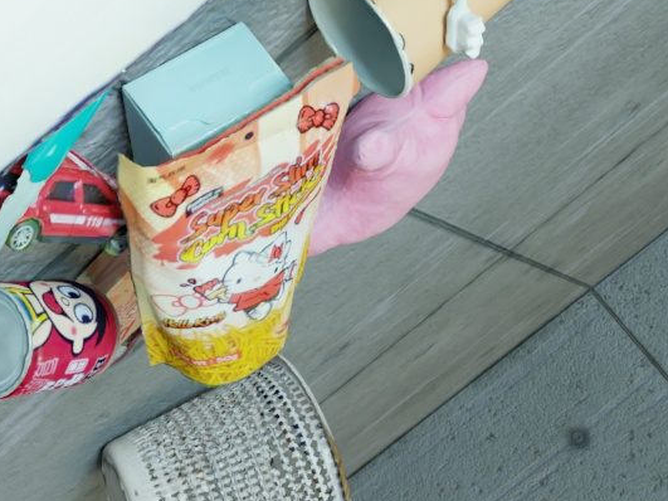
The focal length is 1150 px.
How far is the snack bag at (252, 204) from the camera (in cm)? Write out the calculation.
Edge pixels: (316, 68), (226, 383)
Actual size ≈ 17.4 cm
Apparent size = √((316 - 226)² + (383 - 68)²) = 328 px
Depth = focal length × actual size / apparent size = 1150 × 17.4 / 328 = 61.0 cm
